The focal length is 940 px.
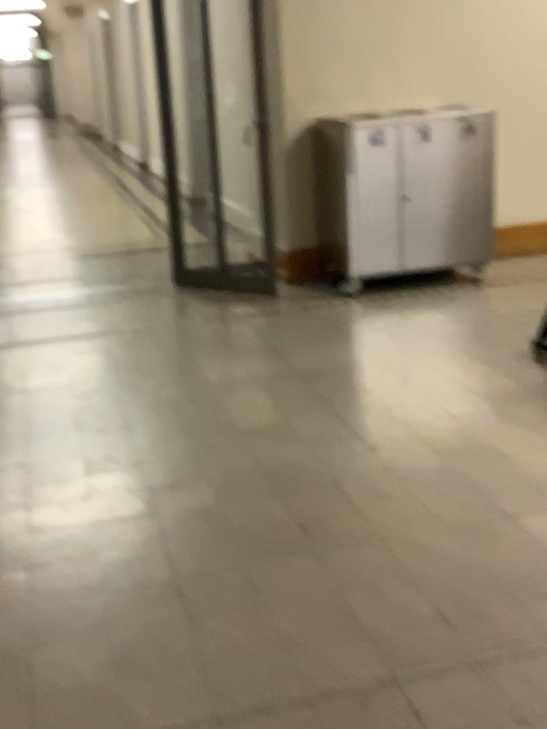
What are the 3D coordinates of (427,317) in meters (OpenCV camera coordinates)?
(0.79, -0.24, 4.91)

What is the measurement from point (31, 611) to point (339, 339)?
2.52m

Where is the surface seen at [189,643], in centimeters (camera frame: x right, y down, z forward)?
(-21, 68, 235)

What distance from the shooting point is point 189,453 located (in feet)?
11.4

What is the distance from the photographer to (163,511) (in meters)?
3.04

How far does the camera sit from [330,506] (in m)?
3.00

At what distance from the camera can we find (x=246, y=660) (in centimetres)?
227

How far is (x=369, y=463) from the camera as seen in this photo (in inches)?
130

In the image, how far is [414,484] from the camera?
312 cm

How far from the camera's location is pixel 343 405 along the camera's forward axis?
12.6 feet

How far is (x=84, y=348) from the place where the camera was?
15.8 feet

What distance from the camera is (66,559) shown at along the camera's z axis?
2.76 m

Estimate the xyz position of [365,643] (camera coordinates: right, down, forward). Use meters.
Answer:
(0.22, 0.66, 2.31)

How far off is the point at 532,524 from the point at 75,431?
1810 millimetres
